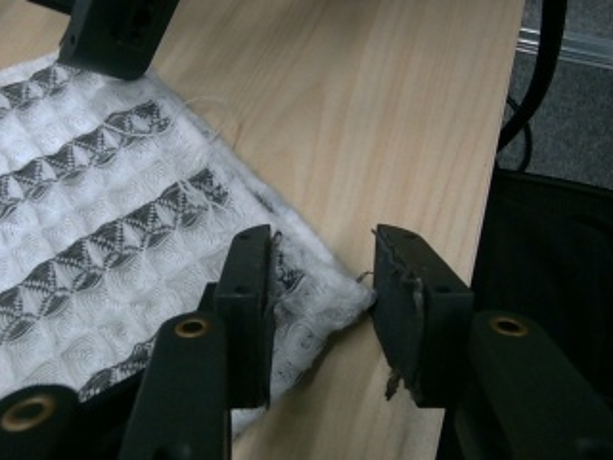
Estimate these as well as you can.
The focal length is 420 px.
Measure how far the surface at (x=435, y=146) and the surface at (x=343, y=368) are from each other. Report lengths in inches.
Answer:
2.8 inches
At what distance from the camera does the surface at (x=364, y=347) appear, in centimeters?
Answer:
10.5 centimeters
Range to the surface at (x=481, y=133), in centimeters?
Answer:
13.1 centimeters
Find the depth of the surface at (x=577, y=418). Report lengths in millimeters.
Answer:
50 millimeters
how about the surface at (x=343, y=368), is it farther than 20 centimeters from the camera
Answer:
no
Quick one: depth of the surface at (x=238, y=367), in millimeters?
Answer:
69 millimeters
